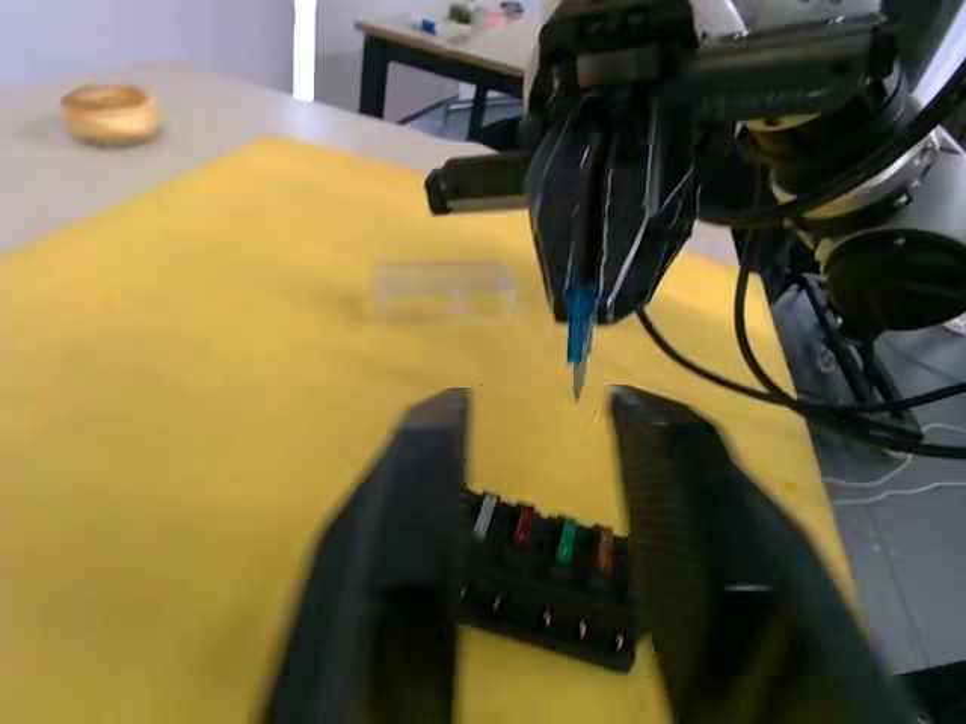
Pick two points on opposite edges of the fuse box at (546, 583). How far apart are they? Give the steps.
Real size ≈ 4.8 cm
Opposite edges: (529, 640), (566, 518)
Apparent size = √((566 - 529)² + (640 - 518)²) = 127 px
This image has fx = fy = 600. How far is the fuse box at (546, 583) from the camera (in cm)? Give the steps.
Depth = focal length · real size / apparent size = 600 · 4.8 / 127 = 22.7 cm
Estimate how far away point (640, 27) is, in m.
0.141
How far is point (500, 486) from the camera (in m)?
0.288
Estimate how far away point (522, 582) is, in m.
0.229
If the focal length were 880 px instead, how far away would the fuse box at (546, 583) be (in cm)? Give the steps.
Depth = focal length · real size / apparent size = 880 · 4.8 / 127 = 33.3 cm
